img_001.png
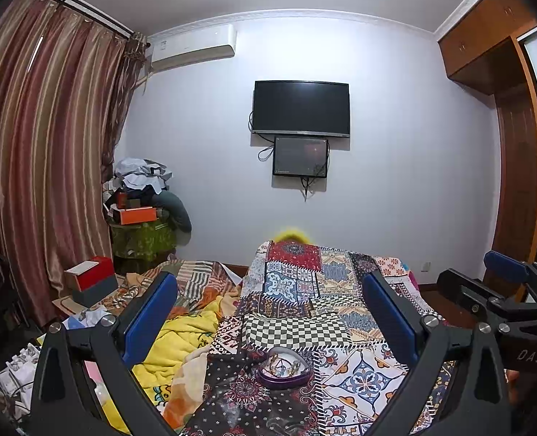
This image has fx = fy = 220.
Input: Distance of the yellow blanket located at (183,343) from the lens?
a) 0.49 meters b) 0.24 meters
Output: a) 0.49 meters
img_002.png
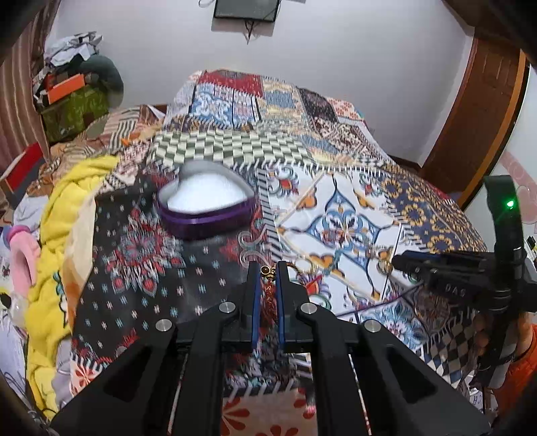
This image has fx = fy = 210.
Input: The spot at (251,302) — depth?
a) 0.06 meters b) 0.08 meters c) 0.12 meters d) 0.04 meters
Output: b) 0.08 meters
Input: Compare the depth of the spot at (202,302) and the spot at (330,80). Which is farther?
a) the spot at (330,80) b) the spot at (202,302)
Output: a) the spot at (330,80)
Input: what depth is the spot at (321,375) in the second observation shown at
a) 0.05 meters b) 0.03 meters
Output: a) 0.05 meters
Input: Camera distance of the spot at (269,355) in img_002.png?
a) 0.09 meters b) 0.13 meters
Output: b) 0.13 meters
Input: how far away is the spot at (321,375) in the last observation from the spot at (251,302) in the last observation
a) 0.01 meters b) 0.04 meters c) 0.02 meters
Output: b) 0.04 meters
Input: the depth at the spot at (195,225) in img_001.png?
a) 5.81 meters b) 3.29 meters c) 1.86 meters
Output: c) 1.86 meters
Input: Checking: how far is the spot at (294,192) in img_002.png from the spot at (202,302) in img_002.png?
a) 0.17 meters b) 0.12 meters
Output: a) 0.17 meters
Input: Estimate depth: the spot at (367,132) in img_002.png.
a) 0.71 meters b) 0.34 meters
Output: a) 0.71 meters
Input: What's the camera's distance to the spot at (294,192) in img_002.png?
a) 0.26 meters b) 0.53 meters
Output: a) 0.26 meters
